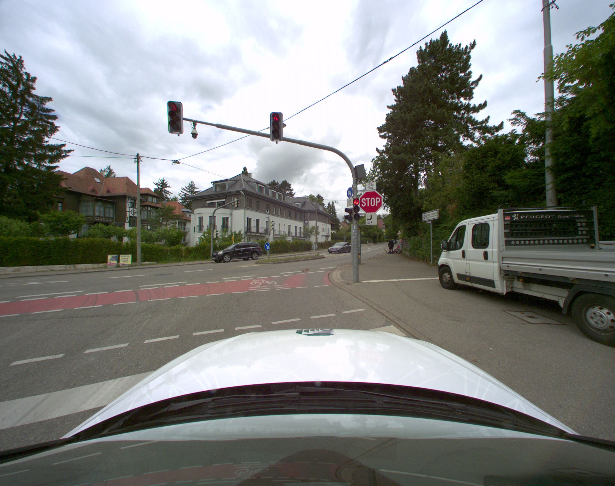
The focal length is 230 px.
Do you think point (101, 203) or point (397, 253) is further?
point (101, 203)

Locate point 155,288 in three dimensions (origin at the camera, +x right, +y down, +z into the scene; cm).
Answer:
(-557, 164, 818)

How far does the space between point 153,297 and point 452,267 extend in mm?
8849

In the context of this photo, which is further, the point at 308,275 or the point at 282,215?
the point at 282,215

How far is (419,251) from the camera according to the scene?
16.2 meters

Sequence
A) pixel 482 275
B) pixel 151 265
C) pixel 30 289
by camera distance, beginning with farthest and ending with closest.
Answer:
pixel 151 265 → pixel 30 289 → pixel 482 275

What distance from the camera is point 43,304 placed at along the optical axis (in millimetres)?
6127

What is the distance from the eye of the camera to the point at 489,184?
862 cm

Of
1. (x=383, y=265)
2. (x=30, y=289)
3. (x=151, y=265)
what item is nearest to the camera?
(x=30, y=289)

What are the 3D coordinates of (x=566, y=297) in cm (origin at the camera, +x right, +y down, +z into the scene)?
(420, 91, 379)

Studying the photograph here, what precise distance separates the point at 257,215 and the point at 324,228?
29837 mm

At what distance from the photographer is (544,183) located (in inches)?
278

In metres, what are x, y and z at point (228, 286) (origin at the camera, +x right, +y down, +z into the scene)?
(-3.01, 1.59, 8.28)

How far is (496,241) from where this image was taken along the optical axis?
17.2ft

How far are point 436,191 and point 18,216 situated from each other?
140 feet

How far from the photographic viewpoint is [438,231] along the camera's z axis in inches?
523

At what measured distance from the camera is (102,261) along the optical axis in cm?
2024

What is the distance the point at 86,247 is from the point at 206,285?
19195 mm

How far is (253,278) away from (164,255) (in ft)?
58.5

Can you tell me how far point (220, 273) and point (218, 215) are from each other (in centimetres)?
2594

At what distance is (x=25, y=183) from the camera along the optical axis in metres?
26.2

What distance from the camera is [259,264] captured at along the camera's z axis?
1678cm
